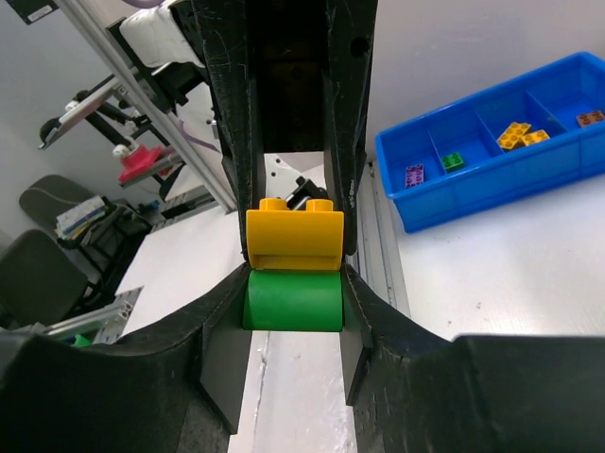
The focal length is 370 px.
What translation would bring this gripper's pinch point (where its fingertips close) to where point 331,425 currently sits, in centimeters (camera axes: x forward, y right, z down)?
(26.9, 2.9, 21.0)

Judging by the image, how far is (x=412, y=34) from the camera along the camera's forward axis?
0.665m

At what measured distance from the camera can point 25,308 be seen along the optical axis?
1.648 m

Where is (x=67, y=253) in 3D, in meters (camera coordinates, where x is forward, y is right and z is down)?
(2.415, -1.599, 0.194)

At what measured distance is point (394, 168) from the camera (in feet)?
2.305

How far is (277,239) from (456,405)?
90mm

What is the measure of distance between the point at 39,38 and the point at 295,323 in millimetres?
2568

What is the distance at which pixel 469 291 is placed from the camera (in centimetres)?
46.3

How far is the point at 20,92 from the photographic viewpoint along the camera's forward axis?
2.140 m

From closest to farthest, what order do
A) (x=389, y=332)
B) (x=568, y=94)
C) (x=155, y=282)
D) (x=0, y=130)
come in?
(x=389, y=332)
(x=568, y=94)
(x=155, y=282)
(x=0, y=130)

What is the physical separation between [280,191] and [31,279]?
1.734 m

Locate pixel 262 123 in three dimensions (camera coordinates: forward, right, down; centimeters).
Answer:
(19.3, -2.5, -5.3)

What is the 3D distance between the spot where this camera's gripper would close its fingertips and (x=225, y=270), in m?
0.608

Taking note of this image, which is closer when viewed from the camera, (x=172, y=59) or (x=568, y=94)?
(x=172, y=59)

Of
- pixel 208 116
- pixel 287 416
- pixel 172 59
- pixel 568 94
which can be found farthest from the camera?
pixel 568 94

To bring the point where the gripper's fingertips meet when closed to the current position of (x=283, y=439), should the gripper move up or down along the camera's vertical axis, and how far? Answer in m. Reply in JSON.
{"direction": "down", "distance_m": 0.235}

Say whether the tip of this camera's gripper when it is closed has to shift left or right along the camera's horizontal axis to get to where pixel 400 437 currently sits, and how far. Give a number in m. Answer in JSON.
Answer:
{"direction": "right", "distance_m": 0.020}

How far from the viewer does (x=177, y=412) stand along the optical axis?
0.064 m

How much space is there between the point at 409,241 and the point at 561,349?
1.808ft

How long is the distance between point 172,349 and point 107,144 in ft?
9.021

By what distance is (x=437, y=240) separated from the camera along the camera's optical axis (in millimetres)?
546

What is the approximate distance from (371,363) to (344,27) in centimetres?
12.9

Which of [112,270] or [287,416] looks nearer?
[287,416]

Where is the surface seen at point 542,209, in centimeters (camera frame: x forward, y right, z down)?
(50.0, 31.4, -2.0)

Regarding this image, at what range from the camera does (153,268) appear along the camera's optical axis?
2.860 ft

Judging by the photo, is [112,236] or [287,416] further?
[112,236]

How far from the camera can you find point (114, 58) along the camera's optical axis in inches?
26.10
